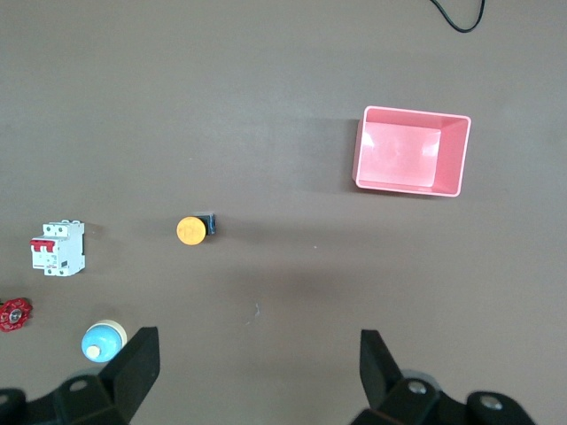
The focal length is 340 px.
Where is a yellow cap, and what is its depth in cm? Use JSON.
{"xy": [191, 230], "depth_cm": 46.2}
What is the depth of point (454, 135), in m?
0.48
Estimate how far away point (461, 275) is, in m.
0.55
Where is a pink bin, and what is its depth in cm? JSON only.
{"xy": [410, 150], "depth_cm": 52.6}
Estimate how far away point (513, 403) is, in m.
0.10
